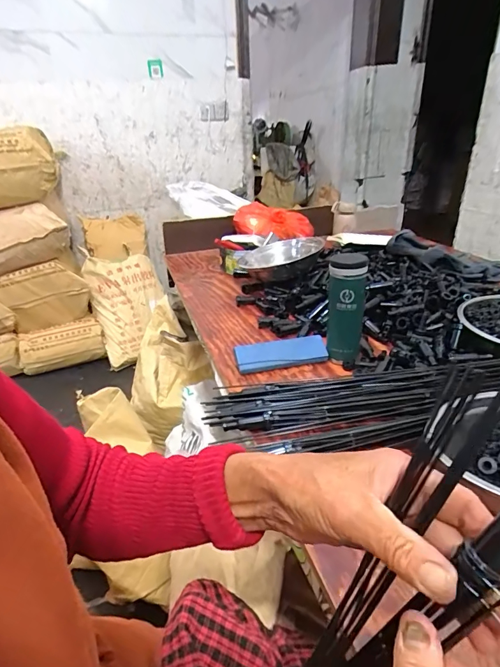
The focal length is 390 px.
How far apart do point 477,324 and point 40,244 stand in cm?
207.0

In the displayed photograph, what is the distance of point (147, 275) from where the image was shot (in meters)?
2.536

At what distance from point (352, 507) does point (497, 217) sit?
7.472ft

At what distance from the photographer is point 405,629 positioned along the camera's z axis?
0.208 m

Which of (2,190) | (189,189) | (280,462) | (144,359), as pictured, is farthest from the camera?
(189,189)

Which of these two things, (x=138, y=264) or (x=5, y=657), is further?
(x=138, y=264)

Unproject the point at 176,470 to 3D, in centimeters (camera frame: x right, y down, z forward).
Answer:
(-5.8, 10.9, 31.2)

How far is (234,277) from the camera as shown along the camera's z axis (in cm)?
118.6

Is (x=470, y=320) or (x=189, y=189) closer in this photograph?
(x=470, y=320)

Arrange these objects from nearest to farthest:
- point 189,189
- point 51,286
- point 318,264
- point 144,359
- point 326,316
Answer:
point 326,316
point 318,264
point 144,359
point 51,286
point 189,189

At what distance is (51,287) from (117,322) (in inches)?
15.73

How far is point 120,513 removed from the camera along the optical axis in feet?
1.031

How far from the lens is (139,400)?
53.89 inches

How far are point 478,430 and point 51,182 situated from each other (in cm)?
223.9

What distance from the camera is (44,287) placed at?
7.224ft

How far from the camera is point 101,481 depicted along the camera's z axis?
32.2 centimetres

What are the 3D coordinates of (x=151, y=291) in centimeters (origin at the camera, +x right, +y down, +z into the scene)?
(-62.7, -27.0, 250.0)

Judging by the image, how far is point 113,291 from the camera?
7.899 feet

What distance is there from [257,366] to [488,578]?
51.3cm

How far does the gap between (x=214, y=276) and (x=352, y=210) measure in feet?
1.896

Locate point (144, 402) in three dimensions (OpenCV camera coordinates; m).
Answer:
(-0.363, 0.238, 1.351)

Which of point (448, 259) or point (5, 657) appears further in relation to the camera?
point (448, 259)

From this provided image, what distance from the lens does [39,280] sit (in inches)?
86.23
